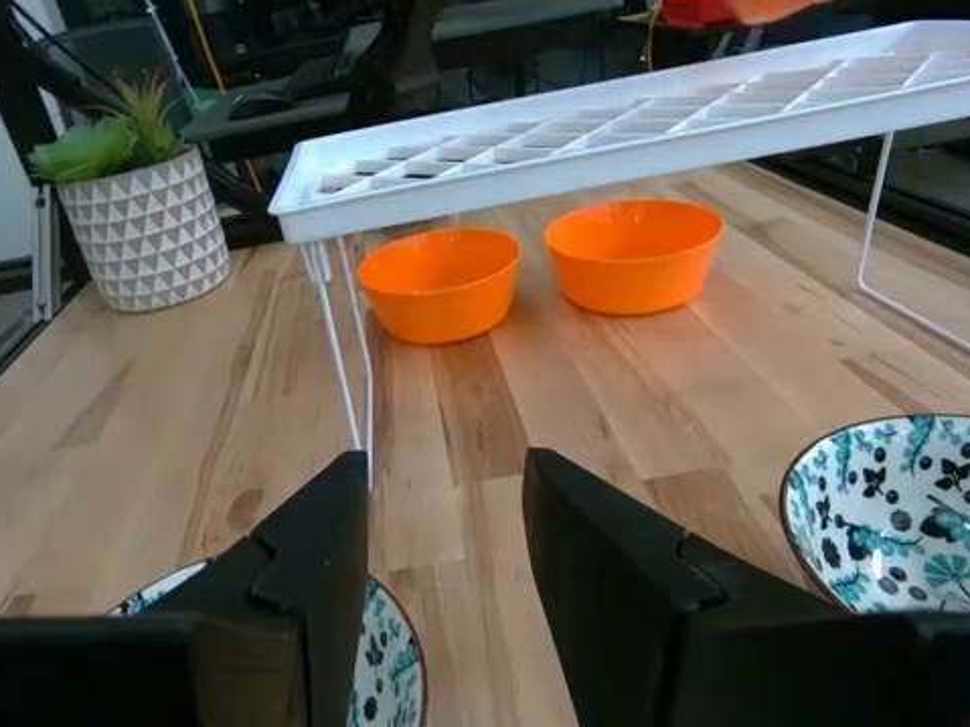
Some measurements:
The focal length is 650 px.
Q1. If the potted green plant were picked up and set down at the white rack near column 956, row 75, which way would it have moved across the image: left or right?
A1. right

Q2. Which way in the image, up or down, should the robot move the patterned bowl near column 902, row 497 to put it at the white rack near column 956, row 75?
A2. up

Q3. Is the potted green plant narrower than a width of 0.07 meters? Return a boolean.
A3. False

